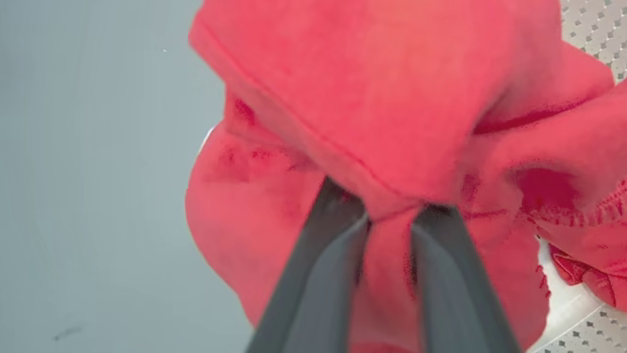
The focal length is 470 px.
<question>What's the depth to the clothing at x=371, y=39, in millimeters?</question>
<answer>82</answer>
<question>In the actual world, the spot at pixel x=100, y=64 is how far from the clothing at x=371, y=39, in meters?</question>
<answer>0.528</answer>
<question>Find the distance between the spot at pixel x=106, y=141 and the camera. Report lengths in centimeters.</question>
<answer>51.7</answer>
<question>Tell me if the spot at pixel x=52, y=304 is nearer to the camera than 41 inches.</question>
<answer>yes</answer>
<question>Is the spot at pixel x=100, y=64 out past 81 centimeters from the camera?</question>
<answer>no</answer>
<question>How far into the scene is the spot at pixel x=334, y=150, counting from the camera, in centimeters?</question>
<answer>8.1</answer>
